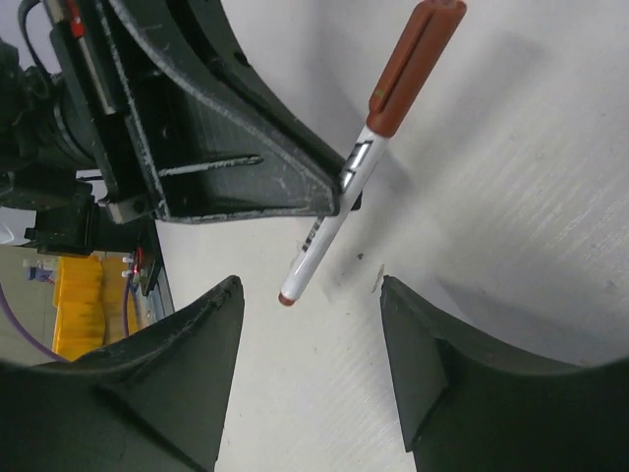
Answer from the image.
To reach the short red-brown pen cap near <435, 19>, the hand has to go right.
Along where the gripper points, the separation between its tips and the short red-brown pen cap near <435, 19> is 27 millimeters.
